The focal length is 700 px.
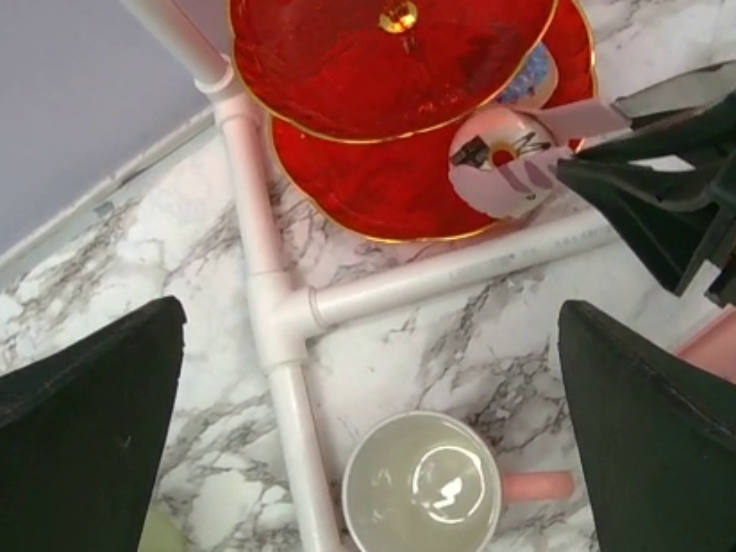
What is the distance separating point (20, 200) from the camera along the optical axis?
0.568m

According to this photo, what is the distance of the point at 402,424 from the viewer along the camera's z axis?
38.2cm

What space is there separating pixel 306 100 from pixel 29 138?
0.241 m

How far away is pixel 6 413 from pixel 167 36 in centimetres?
41.8

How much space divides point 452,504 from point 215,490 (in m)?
0.166

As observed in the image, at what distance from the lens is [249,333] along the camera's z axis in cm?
52.0

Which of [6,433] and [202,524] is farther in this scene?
[202,524]

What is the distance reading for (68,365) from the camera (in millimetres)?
109

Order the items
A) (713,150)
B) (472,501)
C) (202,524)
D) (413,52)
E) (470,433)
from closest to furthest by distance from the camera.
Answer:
(713,150) → (470,433) → (413,52) → (472,501) → (202,524)

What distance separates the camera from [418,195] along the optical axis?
0.508 m

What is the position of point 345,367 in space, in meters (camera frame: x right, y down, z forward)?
(-0.015, 0.063, 0.495)

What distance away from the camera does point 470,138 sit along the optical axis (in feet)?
1.373

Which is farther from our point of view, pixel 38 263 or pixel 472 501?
pixel 38 263

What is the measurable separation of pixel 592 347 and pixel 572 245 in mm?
341

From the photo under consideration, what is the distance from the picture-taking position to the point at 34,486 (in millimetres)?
93

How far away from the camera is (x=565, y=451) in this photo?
0.444m

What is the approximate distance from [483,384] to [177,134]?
1.055ft

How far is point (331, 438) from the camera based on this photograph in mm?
486

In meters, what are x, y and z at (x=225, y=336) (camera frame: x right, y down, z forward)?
(-0.104, 0.044, 0.524)

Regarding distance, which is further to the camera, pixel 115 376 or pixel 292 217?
pixel 292 217

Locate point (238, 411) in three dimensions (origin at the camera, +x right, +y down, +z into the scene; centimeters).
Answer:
(-9.1, 9.5, 50.8)

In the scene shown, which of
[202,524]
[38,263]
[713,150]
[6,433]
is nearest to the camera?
[6,433]

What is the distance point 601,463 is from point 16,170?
0.530 m
